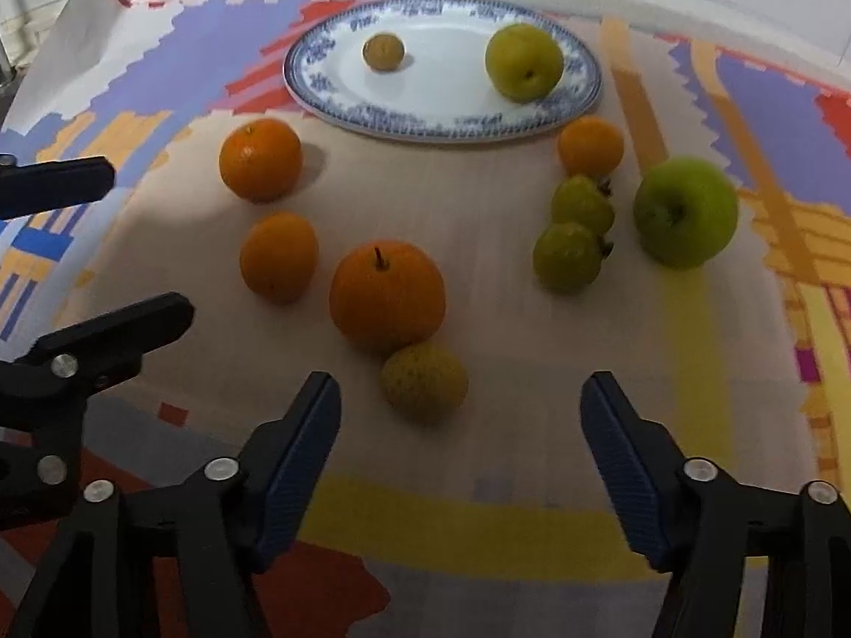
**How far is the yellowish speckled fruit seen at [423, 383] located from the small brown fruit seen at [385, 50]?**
22.5 centimetres.

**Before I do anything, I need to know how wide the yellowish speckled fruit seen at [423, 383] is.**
2.6 centimetres.

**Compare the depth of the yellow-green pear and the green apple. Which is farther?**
The yellow-green pear.

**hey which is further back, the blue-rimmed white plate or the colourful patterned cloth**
The blue-rimmed white plate.

